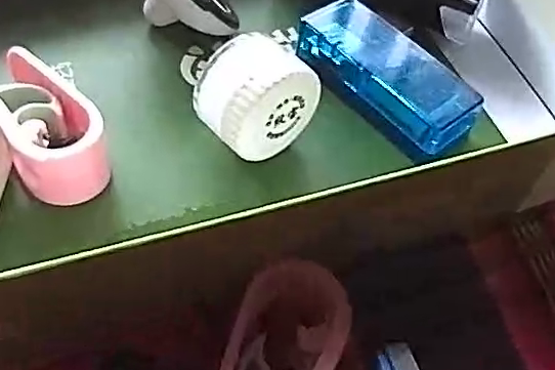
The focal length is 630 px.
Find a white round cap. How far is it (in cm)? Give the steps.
Position in the image: (256, 96)
Opposite edges: (219, 136), (292, 53)
Apparent span = sqrt((292 - 219)^2 + (136 - 53)^2) = 111 px
Physical span ≈ 2.6 cm
Distance from the camera = focal length * physical span / apparent span = 630 * 2.6 / 111 = 14.8 cm
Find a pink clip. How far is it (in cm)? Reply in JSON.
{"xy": [62, 174], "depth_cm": 14.0}
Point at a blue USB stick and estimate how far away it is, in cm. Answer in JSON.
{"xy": [365, 58], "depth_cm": 16.3}
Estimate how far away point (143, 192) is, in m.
0.15
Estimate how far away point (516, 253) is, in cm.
15.1
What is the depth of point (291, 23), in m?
0.19
